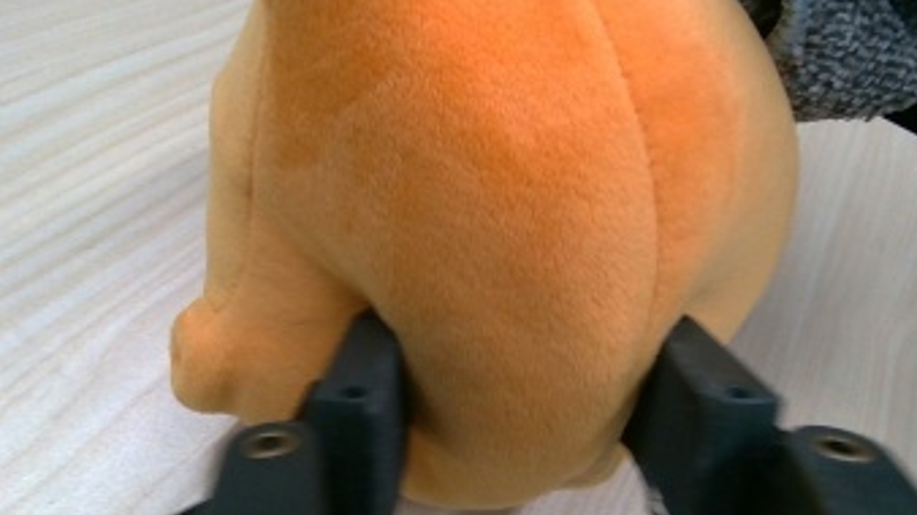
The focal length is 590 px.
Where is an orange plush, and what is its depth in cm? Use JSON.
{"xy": [503, 161], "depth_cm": 7.0}
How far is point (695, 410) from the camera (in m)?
0.07
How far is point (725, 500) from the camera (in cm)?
7.4
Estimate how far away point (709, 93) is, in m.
0.08
